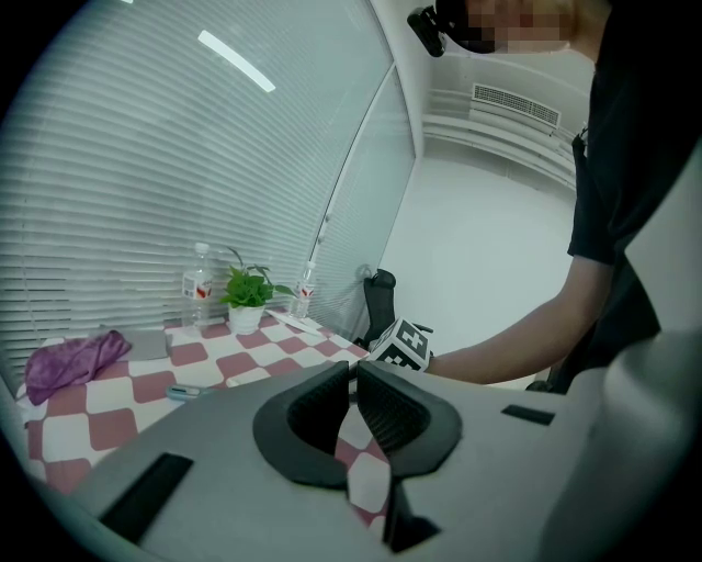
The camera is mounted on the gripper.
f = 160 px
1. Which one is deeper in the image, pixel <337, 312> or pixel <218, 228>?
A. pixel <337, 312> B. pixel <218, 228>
A
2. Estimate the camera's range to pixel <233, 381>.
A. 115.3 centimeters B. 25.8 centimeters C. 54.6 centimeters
B
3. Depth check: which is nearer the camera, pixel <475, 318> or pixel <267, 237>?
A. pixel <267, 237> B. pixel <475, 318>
A
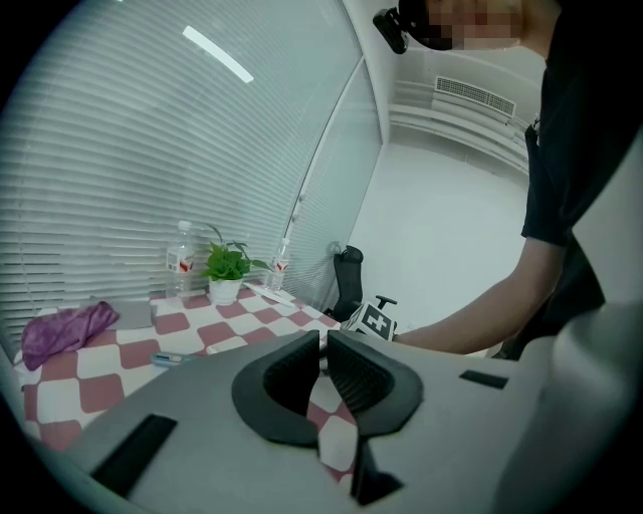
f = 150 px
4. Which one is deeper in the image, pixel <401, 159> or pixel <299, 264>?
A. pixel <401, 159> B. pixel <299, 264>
A
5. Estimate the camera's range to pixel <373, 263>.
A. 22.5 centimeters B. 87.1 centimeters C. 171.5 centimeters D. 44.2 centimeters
C
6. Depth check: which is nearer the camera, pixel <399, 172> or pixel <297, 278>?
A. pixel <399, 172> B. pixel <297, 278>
B
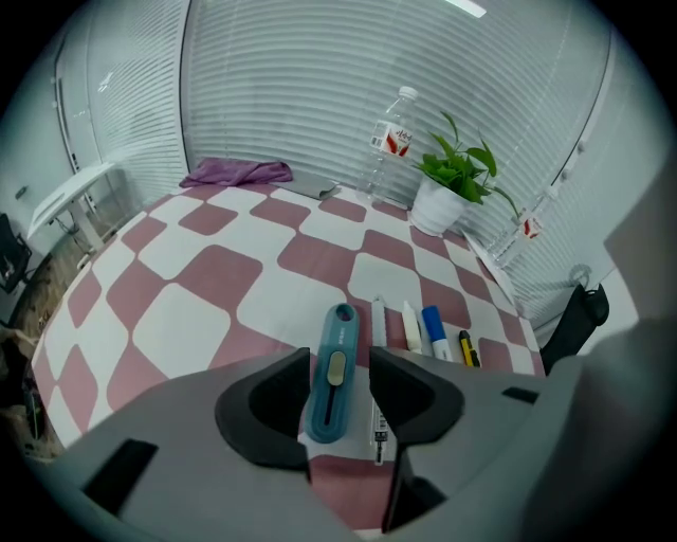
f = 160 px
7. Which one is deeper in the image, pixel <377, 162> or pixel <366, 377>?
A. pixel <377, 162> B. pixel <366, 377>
A
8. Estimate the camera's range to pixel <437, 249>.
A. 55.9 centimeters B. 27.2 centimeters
B
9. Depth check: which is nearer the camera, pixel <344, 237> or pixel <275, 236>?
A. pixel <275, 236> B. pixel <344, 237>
A
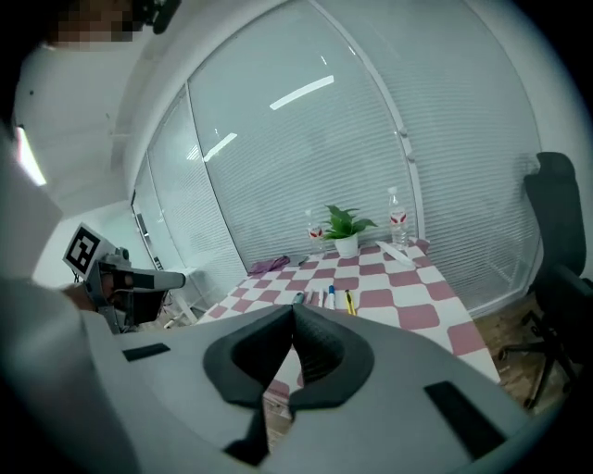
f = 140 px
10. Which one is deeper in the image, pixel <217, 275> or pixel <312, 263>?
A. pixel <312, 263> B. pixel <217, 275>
B
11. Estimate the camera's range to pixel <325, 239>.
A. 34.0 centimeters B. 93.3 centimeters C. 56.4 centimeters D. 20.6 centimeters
C
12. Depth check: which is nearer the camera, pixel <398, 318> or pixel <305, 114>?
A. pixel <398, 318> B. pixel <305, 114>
A
